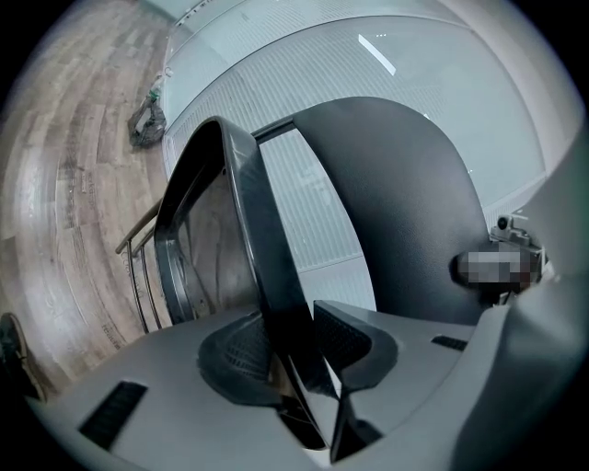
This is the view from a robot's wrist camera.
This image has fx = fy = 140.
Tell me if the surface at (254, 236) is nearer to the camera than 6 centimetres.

no

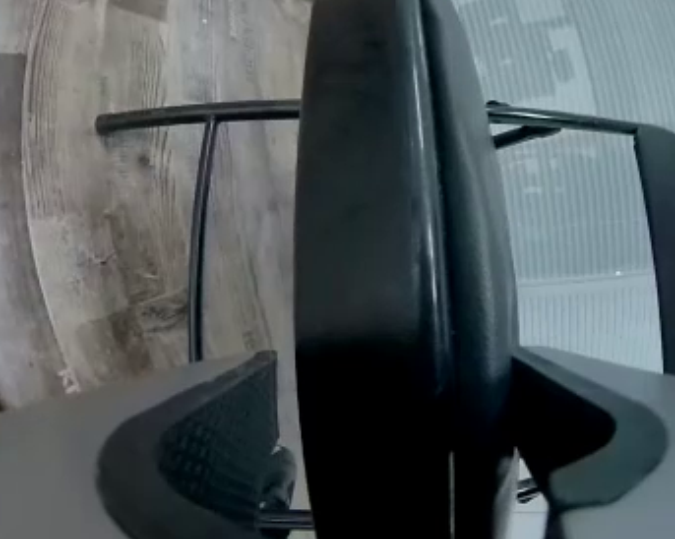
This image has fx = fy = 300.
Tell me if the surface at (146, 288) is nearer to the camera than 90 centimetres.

yes

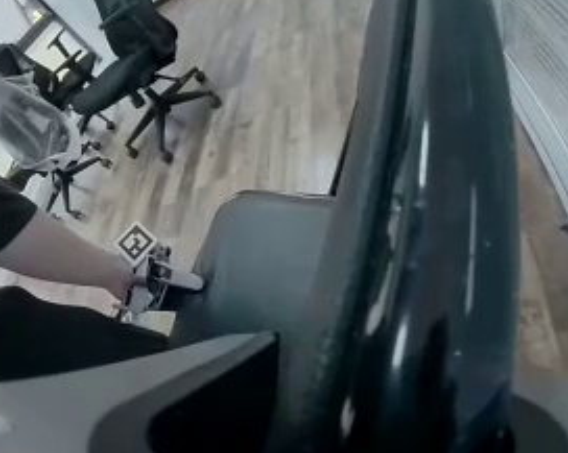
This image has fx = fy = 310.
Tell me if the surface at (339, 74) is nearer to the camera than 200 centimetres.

yes

